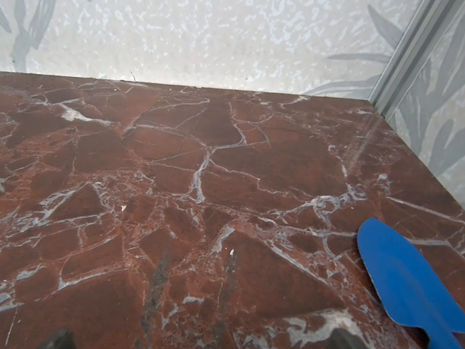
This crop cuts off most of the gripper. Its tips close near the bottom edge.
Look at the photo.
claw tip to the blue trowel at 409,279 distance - 19 cm.
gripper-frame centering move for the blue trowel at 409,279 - Right: 16 cm, then down: 6 cm.
